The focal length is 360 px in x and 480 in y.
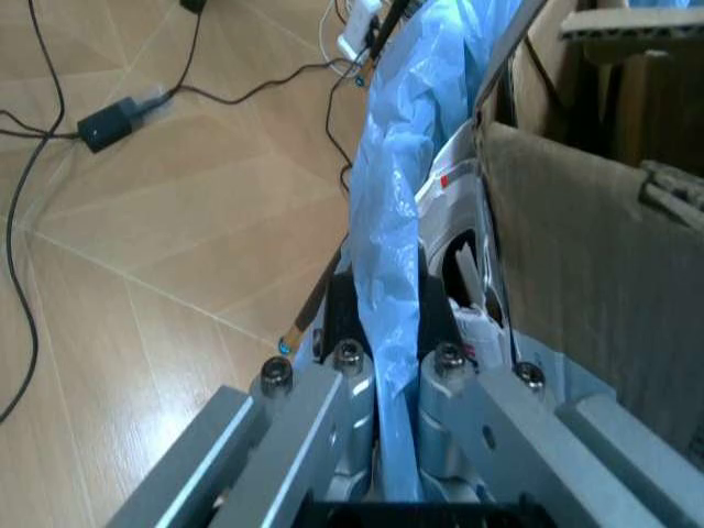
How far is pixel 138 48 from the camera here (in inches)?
37.53

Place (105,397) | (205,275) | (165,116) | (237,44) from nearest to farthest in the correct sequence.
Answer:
(105,397)
(205,275)
(165,116)
(237,44)

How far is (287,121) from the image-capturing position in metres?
1.059

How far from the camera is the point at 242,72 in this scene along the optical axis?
1.062 meters

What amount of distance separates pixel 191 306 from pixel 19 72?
57.5 centimetres

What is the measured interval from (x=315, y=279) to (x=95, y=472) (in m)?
0.518

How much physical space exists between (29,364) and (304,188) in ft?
2.116

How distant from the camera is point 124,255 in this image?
0.762 meters

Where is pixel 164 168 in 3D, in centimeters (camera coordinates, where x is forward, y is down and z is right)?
(86.5, -18.4, -45.1)

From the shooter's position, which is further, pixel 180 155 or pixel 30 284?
pixel 180 155

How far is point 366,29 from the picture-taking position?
3.930 feet

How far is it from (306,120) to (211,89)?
273 mm

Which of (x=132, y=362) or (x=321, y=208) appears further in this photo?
(x=321, y=208)

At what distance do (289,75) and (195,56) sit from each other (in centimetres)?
27.7

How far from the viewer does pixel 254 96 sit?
104.6cm

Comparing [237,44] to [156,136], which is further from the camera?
[237,44]

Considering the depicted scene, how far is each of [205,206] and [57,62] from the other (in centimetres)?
44.0

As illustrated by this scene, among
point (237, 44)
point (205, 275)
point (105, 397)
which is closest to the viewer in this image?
point (105, 397)

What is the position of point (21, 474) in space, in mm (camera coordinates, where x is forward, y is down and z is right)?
(587, 251, -539)

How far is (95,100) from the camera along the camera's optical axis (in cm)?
86.0

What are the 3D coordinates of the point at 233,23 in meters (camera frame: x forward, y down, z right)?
(1.118, -0.581, -0.366)

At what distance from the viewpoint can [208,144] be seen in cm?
93.2

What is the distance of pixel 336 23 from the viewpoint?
4.284ft
